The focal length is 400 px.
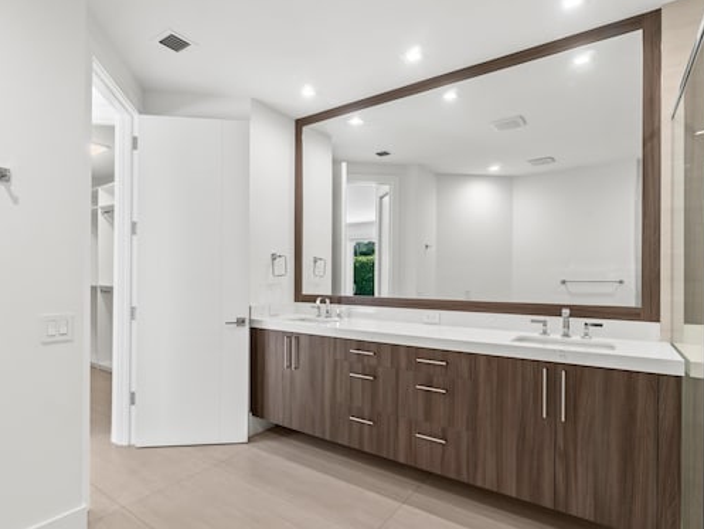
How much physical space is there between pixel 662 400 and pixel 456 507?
1.13 meters

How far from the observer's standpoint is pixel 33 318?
1616 mm

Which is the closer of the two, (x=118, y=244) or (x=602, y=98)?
(x=602, y=98)

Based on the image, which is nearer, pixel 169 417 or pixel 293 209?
pixel 169 417

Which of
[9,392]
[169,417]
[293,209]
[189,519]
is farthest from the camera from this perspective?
[293,209]

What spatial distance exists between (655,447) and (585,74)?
76.5 inches

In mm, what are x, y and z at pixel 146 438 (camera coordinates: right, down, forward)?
(-1481, 1253, 2772)

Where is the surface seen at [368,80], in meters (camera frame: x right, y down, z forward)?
(0.11, -1.31, 2.94)

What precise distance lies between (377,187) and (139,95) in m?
1.95

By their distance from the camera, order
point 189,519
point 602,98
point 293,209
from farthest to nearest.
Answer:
point 293,209, point 602,98, point 189,519

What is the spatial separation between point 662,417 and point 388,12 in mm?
2280

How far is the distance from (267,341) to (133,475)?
1.18m

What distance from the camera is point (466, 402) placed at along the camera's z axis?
2.14 metres

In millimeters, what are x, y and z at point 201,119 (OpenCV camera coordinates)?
(-1106, -1055, 2916)

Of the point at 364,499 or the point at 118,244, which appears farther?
the point at 118,244

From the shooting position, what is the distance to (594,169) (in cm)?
240

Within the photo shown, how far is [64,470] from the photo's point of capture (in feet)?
5.57

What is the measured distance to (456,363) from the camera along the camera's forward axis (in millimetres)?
2174

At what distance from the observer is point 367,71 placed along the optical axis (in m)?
2.82

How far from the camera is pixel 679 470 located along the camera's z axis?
5.44 ft

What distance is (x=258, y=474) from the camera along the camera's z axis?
2.46 meters

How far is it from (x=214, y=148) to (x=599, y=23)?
2.48m

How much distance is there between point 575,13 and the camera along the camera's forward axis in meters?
2.21
